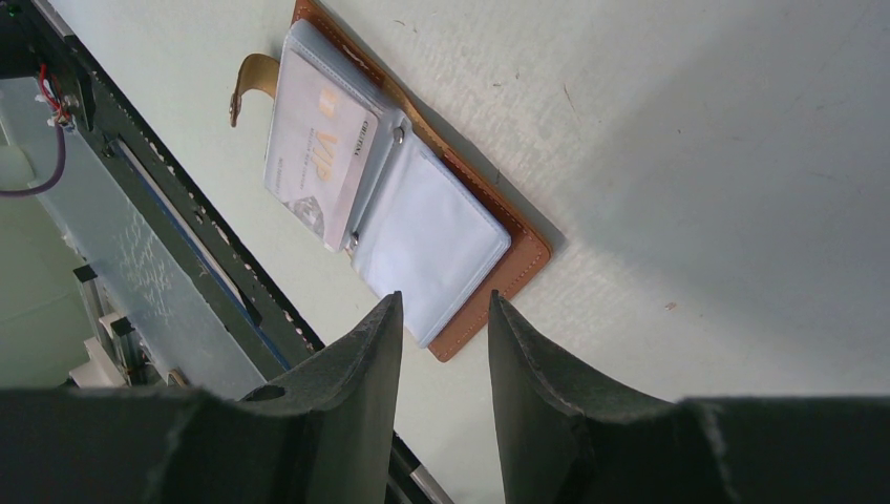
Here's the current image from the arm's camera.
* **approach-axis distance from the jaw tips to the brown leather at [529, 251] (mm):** 26
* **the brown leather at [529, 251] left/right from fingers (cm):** 3 right
